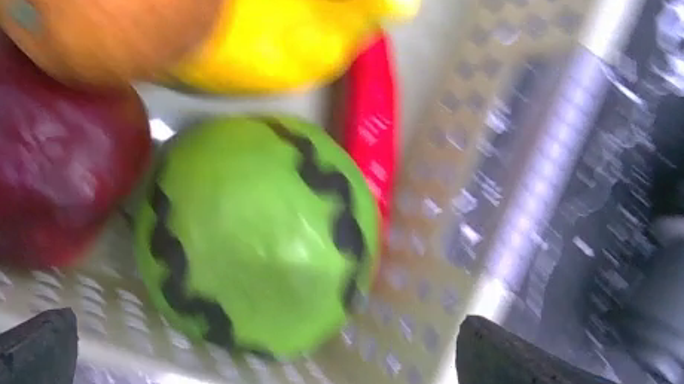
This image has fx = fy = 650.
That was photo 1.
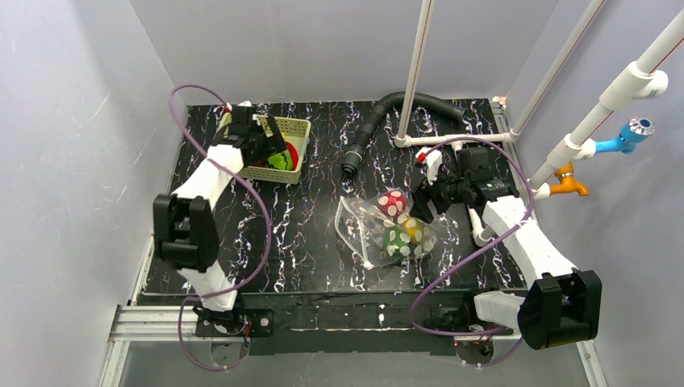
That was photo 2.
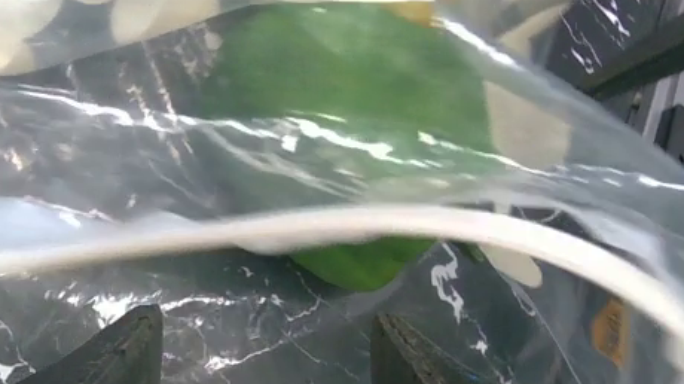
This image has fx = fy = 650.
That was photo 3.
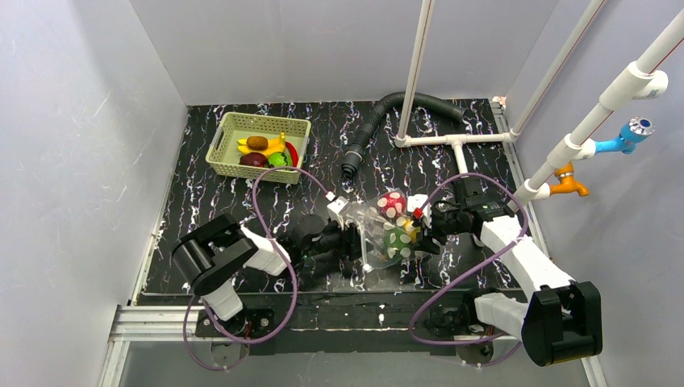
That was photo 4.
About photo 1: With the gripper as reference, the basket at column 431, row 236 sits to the right.
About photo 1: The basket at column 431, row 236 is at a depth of 23.9 centimetres.
